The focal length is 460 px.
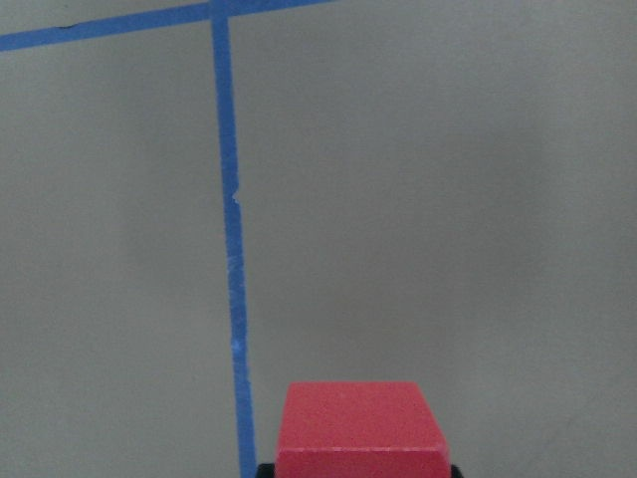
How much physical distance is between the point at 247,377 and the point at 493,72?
20.8 centimetres

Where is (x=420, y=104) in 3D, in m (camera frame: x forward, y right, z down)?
(0.238, 0.053, -0.069)

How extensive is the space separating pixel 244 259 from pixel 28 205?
0.141 m

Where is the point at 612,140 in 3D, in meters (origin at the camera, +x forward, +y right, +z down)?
(0.223, 0.143, -0.047)

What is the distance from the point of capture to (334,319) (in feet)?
0.813

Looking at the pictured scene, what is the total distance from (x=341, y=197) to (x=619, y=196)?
0.447ft

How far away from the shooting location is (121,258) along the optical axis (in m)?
0.269

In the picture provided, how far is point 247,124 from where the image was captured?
0.254 meters

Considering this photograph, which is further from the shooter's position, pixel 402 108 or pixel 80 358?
pixel 80 358

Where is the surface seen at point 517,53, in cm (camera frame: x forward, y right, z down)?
(22.9, 9.9, -9.2)

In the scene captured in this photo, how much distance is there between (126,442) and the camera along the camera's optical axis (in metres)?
0.270

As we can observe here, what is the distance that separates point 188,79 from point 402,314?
176mm

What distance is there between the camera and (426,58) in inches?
9.33

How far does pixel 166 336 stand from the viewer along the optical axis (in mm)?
265

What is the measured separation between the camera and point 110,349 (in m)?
0.271

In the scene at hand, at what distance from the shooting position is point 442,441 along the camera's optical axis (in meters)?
0.131

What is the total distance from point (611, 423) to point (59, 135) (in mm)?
340

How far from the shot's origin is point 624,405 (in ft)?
0.737

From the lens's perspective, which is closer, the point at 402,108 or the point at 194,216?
the point at 402,108

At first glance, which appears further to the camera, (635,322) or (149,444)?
(149,444)

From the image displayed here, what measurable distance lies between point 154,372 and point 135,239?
7.8 centimetres
